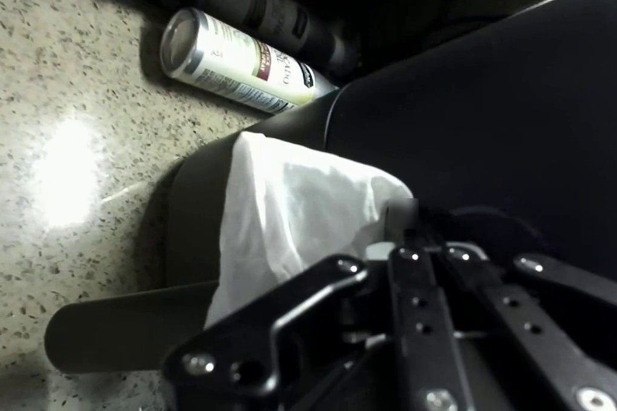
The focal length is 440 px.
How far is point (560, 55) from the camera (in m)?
0.157
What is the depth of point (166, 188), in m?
0.319
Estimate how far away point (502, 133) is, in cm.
16.3
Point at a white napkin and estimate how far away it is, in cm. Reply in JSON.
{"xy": [311, 200], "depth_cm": 17.1}
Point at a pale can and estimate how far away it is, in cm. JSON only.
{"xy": [244, 61], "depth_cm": 34.0}
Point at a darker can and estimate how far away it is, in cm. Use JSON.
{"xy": [287, 21], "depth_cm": 39.3}
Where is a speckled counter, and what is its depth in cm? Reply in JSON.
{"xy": [21, 97], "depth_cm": 25.9}
